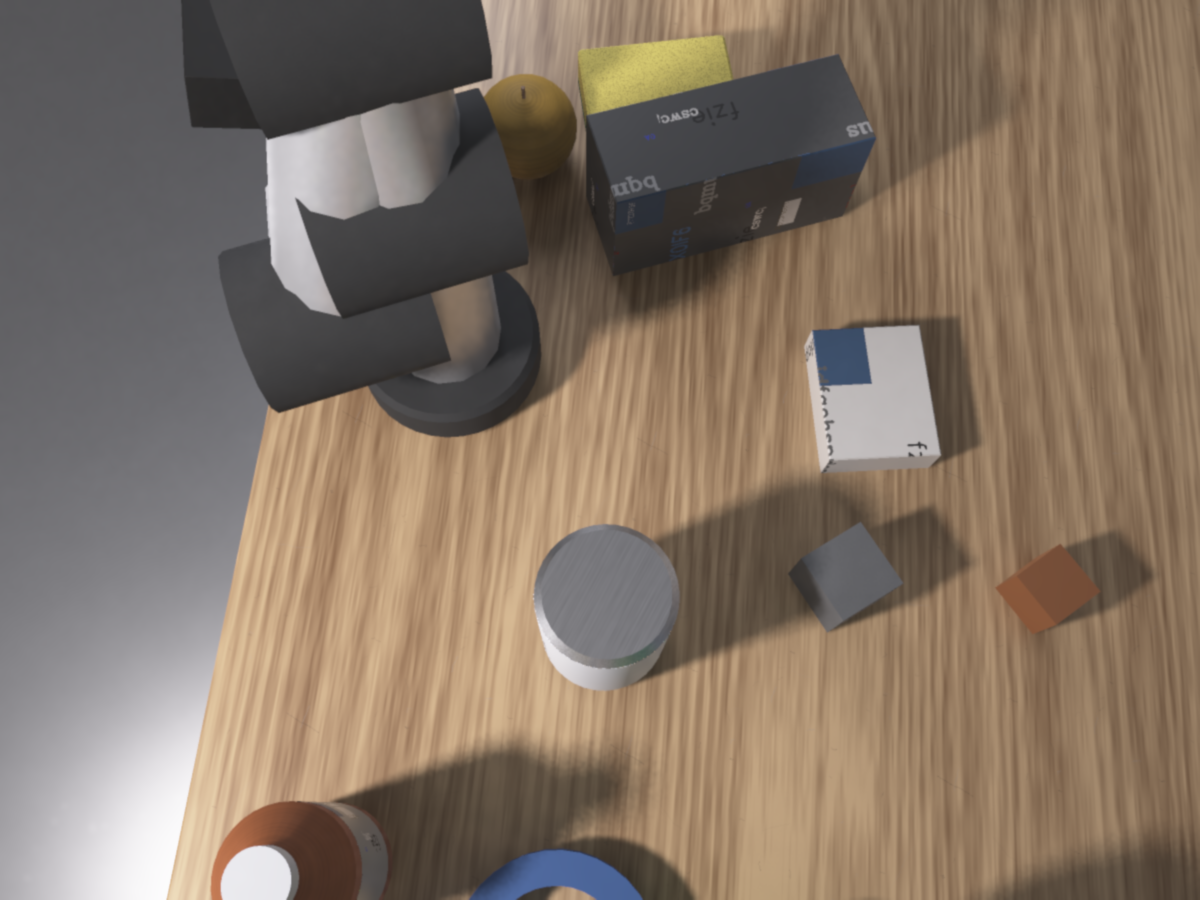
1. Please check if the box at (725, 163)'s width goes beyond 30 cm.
No.
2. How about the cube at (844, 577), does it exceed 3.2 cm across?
Yes.
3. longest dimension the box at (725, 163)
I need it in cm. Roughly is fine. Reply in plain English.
I'd put the box at (725, 163) at 18 cm.
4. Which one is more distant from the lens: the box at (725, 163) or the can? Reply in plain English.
It would be the box.
